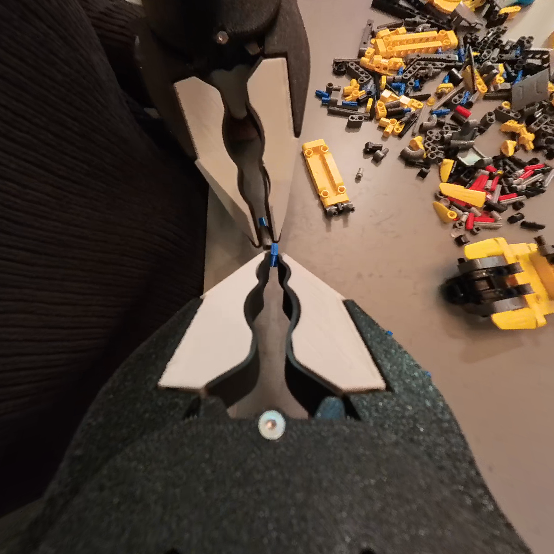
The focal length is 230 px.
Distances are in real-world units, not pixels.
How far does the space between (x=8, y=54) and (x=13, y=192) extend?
0.186 feet

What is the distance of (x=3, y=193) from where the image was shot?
9.7 centimetres

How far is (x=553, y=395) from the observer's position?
169 mm

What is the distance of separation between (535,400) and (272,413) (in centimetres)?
22.7

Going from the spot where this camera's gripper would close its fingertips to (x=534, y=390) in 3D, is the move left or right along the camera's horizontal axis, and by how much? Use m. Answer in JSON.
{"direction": "right", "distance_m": 0.188}

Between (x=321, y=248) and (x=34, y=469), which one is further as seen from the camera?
(x=321, y=248)

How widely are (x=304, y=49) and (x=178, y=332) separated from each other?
0.161m

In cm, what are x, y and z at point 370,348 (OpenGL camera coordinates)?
(3.0, -2.3, -7.5)

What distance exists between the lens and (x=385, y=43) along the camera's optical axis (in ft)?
0.871

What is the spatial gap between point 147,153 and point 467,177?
27.8 cm

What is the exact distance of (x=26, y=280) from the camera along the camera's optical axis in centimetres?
10.2

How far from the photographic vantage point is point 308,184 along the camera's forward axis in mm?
225

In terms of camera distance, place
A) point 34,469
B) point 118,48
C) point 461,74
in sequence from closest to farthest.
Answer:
point 34,469 < point 118,48 < point 461,74

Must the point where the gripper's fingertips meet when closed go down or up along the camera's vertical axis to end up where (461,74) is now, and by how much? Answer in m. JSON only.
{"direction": "up", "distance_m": 0.209}

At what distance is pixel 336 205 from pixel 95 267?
7.23 inches

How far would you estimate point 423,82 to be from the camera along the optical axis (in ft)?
0.823

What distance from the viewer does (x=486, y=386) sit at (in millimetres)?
172

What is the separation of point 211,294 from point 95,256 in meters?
0.079

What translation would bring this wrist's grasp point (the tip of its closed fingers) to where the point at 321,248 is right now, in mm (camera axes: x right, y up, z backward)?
(40, 11, -54)

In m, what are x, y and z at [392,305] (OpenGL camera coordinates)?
(0.095, -0.023, -0.191)

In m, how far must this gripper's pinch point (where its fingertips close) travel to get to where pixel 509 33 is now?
0.404

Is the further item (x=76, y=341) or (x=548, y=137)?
(x=548, y=137)

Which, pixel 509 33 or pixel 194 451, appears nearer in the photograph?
pixel 194 451

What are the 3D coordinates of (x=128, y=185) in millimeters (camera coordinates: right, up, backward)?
(-96, 59, -151)

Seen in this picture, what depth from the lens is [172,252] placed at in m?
0.175

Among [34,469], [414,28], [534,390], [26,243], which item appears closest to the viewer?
[26,243]

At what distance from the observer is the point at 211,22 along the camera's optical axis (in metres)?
0.121
